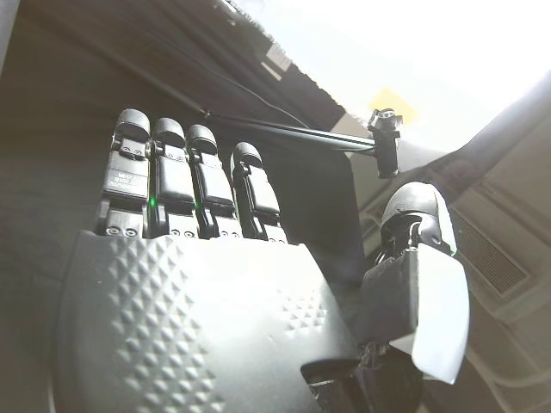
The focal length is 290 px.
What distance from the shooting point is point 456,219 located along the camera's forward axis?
5.211 feet

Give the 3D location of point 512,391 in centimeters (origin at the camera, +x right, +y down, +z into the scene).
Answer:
(111.3, 80.1, 134.6)

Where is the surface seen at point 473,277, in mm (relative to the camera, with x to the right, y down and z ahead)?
(1010, 270, 1514)

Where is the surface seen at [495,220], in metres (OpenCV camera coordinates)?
(1.115, -0.034, 1.488)

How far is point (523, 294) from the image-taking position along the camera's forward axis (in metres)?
1.389

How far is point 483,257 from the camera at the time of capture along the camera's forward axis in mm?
1500

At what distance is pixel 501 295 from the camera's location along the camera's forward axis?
143.6 cm

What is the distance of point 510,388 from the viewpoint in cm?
134.9

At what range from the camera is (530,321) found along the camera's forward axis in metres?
1.360

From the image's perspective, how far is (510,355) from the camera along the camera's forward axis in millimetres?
1381

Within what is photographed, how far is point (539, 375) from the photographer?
1.302 metres

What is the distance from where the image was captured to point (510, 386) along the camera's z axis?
4.437 feet
